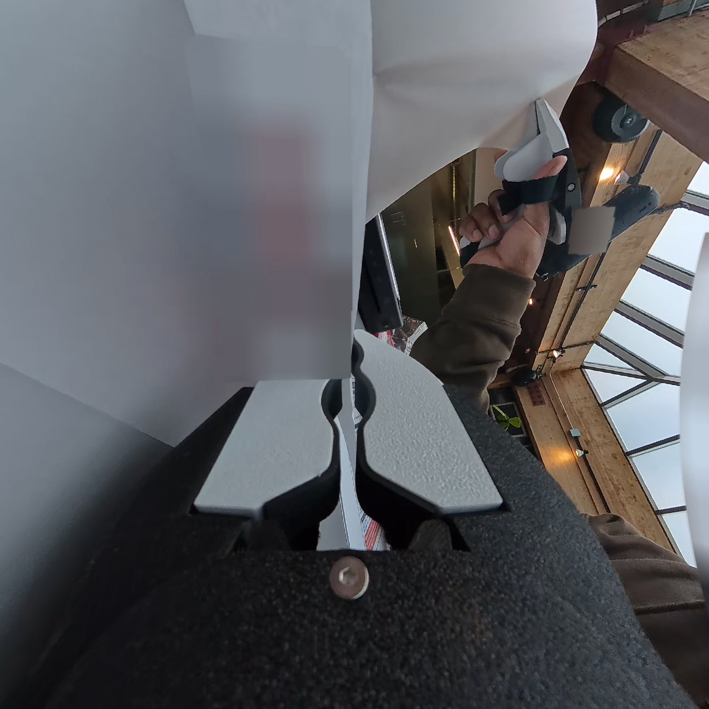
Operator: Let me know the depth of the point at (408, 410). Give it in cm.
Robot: The camera is 8.6 centimetres from the point at (408, 410).
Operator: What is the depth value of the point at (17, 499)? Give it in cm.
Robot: Maybe 6.3 centimetres.
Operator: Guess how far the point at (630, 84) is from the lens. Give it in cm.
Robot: The camera is 209.5 centimetres from the point at (630, 84).
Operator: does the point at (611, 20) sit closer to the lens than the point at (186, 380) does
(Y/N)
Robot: N
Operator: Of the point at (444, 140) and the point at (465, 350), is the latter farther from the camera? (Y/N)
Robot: Y
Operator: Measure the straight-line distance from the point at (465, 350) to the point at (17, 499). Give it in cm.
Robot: approx 35.8 centimetres
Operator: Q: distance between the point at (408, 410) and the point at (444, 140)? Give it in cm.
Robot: Straight line: 32.0 centimetres.
